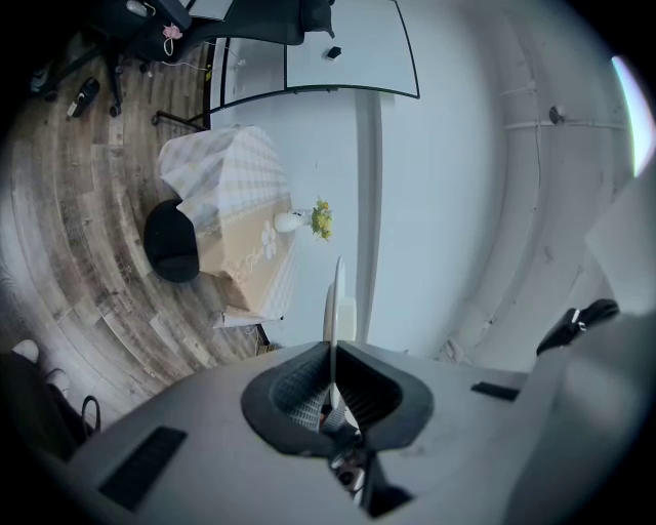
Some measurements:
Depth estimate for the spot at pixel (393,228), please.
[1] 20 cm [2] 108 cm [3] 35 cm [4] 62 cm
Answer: 2
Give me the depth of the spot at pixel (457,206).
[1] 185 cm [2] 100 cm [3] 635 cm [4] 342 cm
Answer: 2
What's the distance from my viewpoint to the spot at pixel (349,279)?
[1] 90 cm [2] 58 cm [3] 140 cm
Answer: 3
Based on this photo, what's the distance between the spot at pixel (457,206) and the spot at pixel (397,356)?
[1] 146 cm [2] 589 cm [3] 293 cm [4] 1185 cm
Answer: 1
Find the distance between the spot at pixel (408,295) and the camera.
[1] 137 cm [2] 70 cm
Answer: 1
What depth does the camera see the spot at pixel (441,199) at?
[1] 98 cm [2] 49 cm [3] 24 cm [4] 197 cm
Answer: 1
